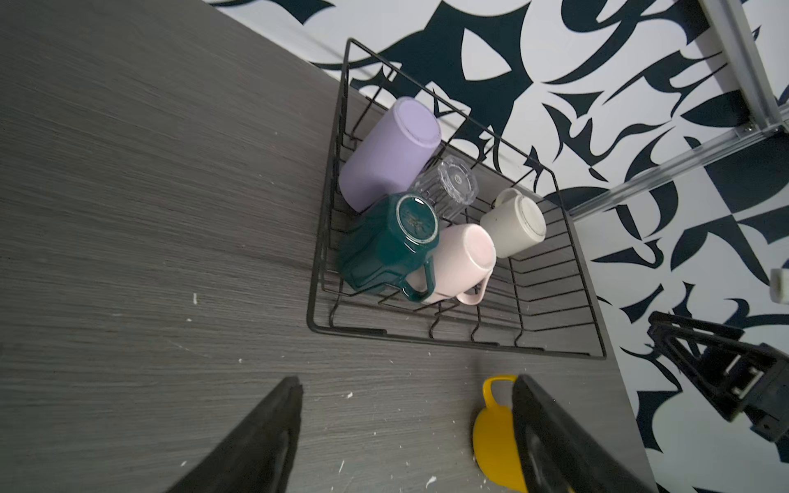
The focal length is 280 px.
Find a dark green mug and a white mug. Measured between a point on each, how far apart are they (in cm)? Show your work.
Dark green mug: at (390, 240), depth ≈ 24.5 cm
White mug: at (464, 254), depth ≈ 29.4 cm
Offset in the image plane ≈ 7.8 cm
Depth offset = 29.4 − 24.5 = 4.9 cm
Total distance = √(offset in the image plane² + depth offset²) = √(7.8² + 4.9²) = 9.2 cm
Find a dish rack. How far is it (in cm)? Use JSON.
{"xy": [535, 315], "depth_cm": 54.4}
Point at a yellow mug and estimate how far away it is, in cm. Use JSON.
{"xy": [497, 456], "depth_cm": 32.4}
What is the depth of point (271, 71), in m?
0.400
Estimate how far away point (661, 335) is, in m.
0.276
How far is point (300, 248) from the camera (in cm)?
32.8
